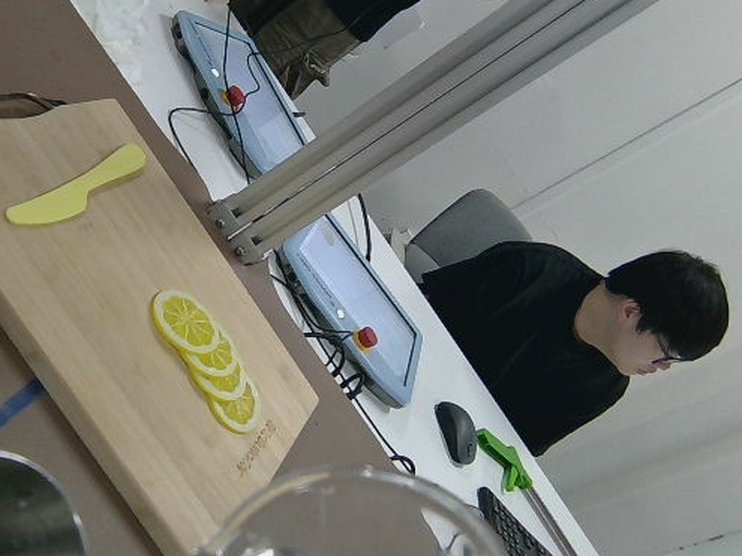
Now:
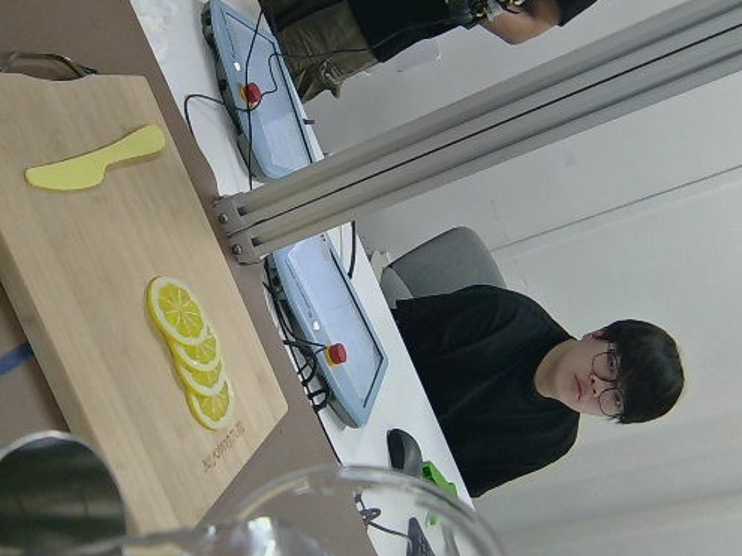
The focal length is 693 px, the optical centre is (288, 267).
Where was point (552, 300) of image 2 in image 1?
[583, 245]
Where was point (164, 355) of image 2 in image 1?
[178, 368]
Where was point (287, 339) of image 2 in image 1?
[312, 331]
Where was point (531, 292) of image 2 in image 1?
[559, 241]
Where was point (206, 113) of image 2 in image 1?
[192, 124]
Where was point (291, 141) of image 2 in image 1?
[284, 136]
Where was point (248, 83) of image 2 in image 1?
[229, 86]
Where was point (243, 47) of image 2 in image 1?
[217, 52]
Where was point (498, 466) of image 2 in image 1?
[557, 419]
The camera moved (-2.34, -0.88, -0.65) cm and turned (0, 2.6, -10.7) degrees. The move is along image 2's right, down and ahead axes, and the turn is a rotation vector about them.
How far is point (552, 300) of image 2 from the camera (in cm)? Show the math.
In image 1: (583, 245)
Lens distortion: small
Corrected for the turn = (583, 245) rotated by (0, -2.6, 10.7) degrees = (546, 297)
Parallax in x = 546 − 552 = -6 px, too small to triangulate
Depth ≈ 248.9 cm
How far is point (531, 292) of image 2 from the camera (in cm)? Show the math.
In image 1: (559, 241)
Lens distortion: small
Corrected for the turn = (559, 241) rotated by (0, -2.6, 10.7) degrees = (524, 288)
Parallax in x = 524 − 531 = -7 px, too small to triangulate
Depth ≈ 250.5 cm
